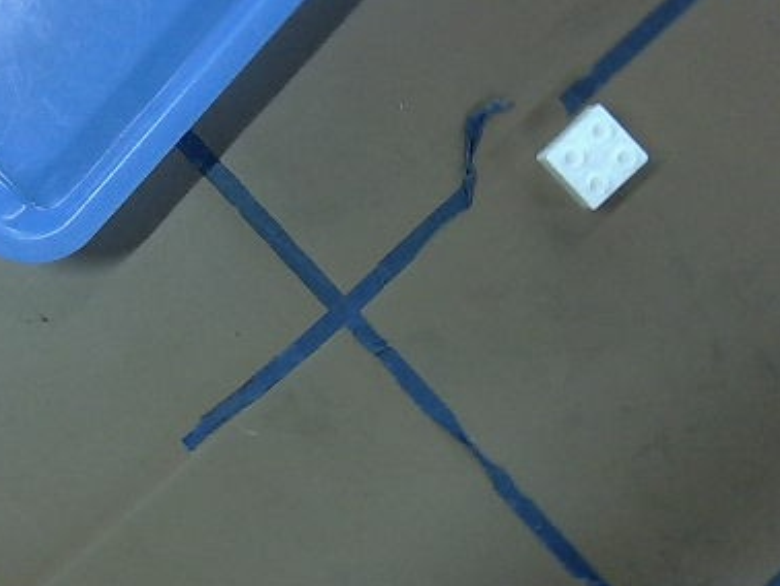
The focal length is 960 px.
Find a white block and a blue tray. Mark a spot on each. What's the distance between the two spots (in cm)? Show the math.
White block: pixel (595, 153), depth ≈ 41.4 cm
Blue tray: pixel (23, 9), depth ≈ 44.2 cm
Gap across the image ≈ 26.4 cm
Depth gap = 44.2 - 41.4 = 2.8 cm
Distance = sqrt(gap across the image^2 + depth gap^2) = sqrt(26.4^2 + 2.8^2) = 26.5 cm
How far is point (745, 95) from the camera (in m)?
0.426
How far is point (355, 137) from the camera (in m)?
0.441
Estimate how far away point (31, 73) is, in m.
0.447
